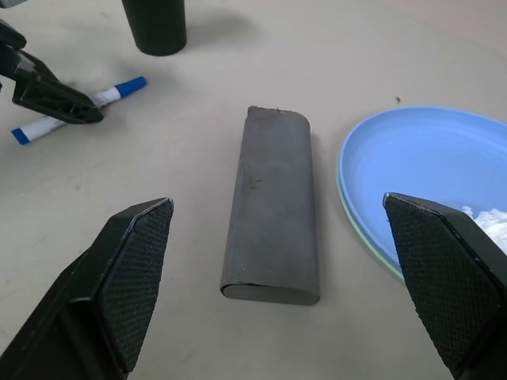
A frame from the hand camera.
<question>I want to know how far the grey case at pixel 272,214 is from the camera. In mm, please.</question>
<answer>219 mm</answer>
<question>I want to know how far the light blue plate at pixel 412,166 is from the camera. In mm, please.</question>
<answer>261 mm</answer>
<question>I want to know how far the crumpled white paper wad at pixel 488,223 is from the camera. In mm, please.</question>
<answer>212 mm</answer>
<question>Tell me if the grey case at pixel 272,214 would slide into a 80 mm opening without touching the sides.</question>
<answer>yes</answer>
<question>I'd like to know the distance between the grey case at pixel 272,214 and the crumpled white paper wad at pixel 488,223. In mm, please.</question>
<answer>146 mm</answer>
